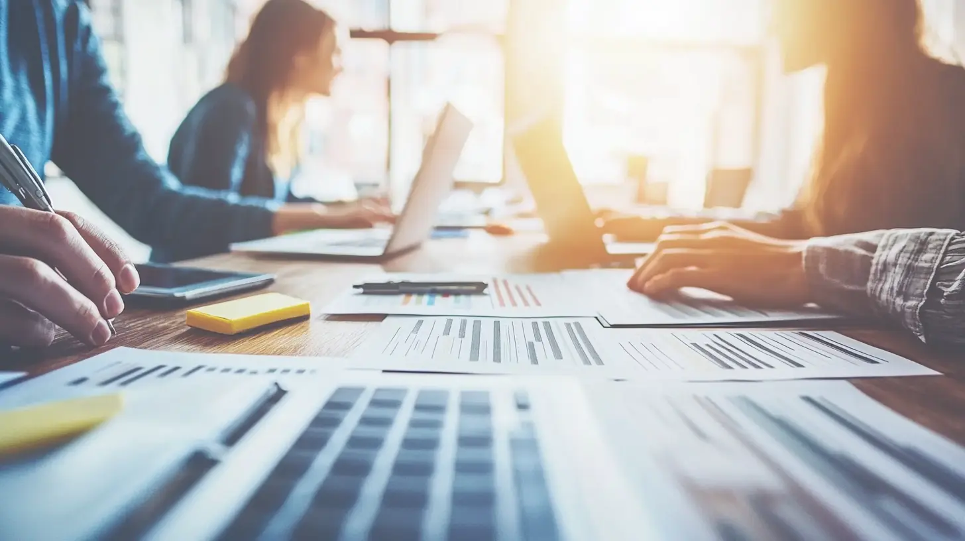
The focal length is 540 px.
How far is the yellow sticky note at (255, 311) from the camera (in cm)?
48.3
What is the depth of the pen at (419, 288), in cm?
64.2
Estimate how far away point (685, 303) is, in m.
0.56
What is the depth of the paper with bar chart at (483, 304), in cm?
59.1
